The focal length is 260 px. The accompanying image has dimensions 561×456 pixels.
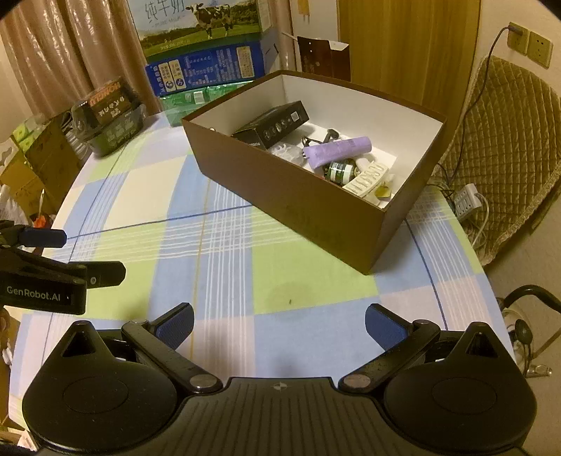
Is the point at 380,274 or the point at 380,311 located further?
the point at 380,274

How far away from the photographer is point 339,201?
0.25m

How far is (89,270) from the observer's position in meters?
0.14

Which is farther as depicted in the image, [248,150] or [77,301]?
[248,150]

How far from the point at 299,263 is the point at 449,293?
0.654 ft

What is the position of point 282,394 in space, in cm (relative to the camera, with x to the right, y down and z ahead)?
(0.1, 3.5, 5.3)

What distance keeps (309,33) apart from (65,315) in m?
1.19

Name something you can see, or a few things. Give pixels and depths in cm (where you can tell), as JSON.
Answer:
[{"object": "brown cardboard box", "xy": [291, 207], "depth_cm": 32.2}, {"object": "checked tablecloth", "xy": [217, 253], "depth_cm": 35.7}, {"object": "green-labelled jar", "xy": [338, 172], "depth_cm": 37.9}, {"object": "dark wrapped package", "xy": [110, 116], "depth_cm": 50.6}, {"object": "black carton", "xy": [272, 128], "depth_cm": 41.9}, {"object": "quilted chair", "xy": [505, 147]}]

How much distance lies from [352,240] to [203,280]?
0.642 ft

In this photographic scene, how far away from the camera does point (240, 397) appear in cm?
5.1

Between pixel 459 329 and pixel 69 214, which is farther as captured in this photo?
pixel 69 214

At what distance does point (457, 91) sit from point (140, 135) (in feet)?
3.48

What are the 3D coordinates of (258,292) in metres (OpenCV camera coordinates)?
(-0.026, 0.060, 0.315)

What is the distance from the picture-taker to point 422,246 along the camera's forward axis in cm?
32.1

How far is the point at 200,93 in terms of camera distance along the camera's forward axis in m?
0.51

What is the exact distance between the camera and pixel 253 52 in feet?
1.40

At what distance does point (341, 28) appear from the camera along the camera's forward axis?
515 millimetres

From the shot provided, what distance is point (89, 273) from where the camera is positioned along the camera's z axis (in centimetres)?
14.4
